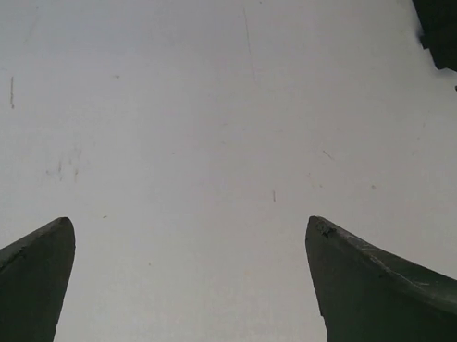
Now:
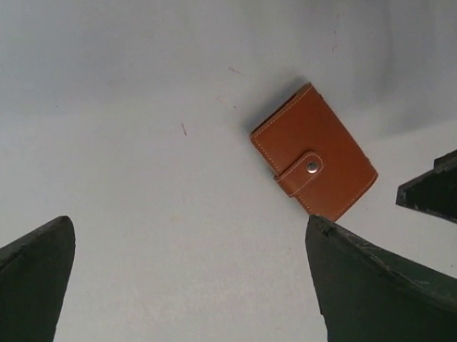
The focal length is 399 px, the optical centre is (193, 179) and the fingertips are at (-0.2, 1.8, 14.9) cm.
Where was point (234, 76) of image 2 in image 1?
[326, 158]
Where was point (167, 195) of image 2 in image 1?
[246, 250]
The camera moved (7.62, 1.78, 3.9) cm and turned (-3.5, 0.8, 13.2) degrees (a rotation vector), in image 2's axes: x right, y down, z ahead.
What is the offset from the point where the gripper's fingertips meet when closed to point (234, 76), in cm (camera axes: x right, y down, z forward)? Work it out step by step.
Match in image 1: (326, 158)
Lens distortion: small
Corrected for the turn = (326, 158) rotated by (3.5, -0.8, -13.2) degrees = (310, 104)
Shift in x = 310 - 234 = 76 px
Pixels from centre = 310 - 193 = 117 px
Depth = (focal length · move right - pixels from centre · move ahead) / shift = (399 · 7.62 - 117 · 3.9) / 76 = (3040.38 - 456.3) / 76 = 2584.08 / 76 = 34.0 cm
Right of the camera = (x - centre x) · depth / focal length = (234 - 193) · 34.0 / 399 = 3.5 cm
Down from the camera = (y - centre y) · depth / focal length = (76 - 179) · 34.0 / 399 = -8.8 cm
Offset = (right, down, depth) - fingertips = (3.5, -8.8, 34.0) - (-0.2, 1.8, 14.9) = (3.7, -10.6, 19.1) cm
Between the fingers? no
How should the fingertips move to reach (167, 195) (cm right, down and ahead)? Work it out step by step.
Match in image 1: (246, 250)
Lens distortion: small
Corrected for the turn = (246, 250) rotated by (3.5, -0.8, -13.2) degrees = (252, 212)
Shift in x = 252 - 167 = 85 px
Pixels from centre = 252 - 193 = 59 px
Depth = (focal length · move right - pixels from centre · move ahead) / shift = (399 · 7.62 - 59 · 3.9) / 85 = (3040.38 - 230.1) / 85 = 2810.28 / 85 = 33.1 cm
Right of the camera = (x - centre x) · depth / focal length = (167 - 193) · 33.1 / 399 = -2.2 cm
Down from the camera = (y - centre y) · depth / focal length = (195 - 179) · 33.1 / 399 = 1.3 cm
Offset = (right, down, depth) - fingertips = (-2.2, 1.3, 33.1) - (-0.2, 1.8, 14.9) = (-2.0, -0.5, 18.2) cm
Between the fingers? no
